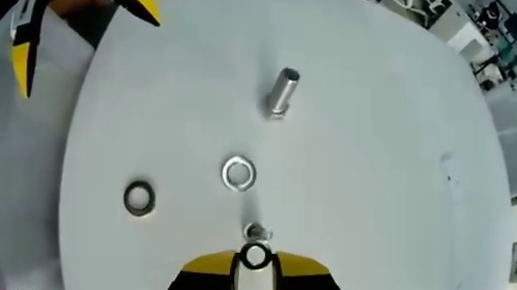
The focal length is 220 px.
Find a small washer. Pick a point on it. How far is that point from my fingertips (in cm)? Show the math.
Where the fingertips would meet: at (252, 258), depth ≈ 12.5 cm
Small washer: at (236, 161), depth ≈ 22.3 cm
Forward = object depth − fingertip depth = 22.3 − 12.5 = 9.8 cm
Right of the fingertips ≈ -1.3 cm
Down from the fingertips ≈ -5.8 cm
Distance = √(forward² + right² + down²) = √(9.8² + (-1.3)² + (-5.8)²) = 11.5 cm
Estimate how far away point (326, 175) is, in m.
0.234
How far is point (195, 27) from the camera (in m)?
0.280
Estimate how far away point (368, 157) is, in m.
0.250
